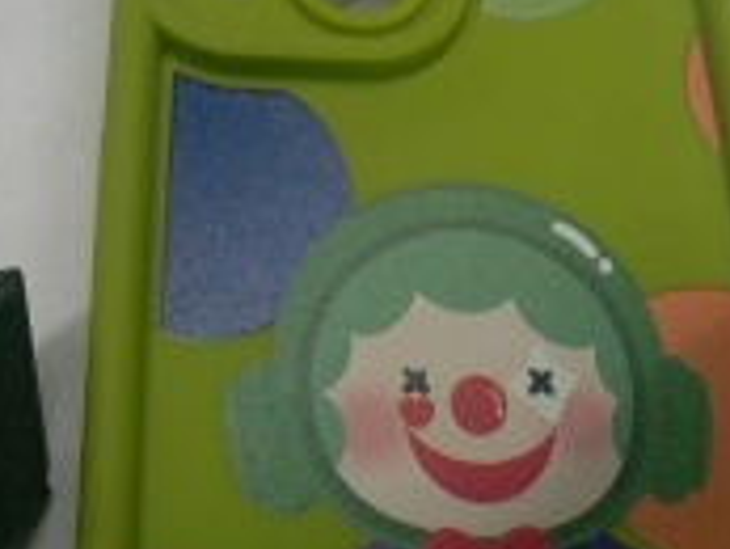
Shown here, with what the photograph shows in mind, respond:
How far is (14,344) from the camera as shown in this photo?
82 mm

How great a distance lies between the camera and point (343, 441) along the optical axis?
89 millimetres

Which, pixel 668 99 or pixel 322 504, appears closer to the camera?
pixel 322 504

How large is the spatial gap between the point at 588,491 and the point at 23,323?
0.057 metres

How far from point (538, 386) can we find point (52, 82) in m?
0.069

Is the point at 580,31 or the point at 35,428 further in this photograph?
the point at 580,31

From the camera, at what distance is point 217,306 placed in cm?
9.4

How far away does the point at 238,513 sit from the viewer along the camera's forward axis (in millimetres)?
86

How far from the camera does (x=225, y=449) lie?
0.088 meters

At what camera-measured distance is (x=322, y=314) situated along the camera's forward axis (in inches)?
3.71

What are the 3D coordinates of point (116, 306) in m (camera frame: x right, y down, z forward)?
(-0.025, 0.003, 0.092)

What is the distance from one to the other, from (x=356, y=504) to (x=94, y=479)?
2.5cm

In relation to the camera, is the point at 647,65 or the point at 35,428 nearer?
the point at 35,428

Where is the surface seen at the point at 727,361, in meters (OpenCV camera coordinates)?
(0.039, 0.009, 0.096)

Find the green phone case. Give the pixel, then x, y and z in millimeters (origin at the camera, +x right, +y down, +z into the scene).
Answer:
(449, 310), at (9, 4, 95)

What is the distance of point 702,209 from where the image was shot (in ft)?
0.337

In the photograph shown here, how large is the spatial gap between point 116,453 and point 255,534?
15 millimetres

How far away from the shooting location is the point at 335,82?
105 mm
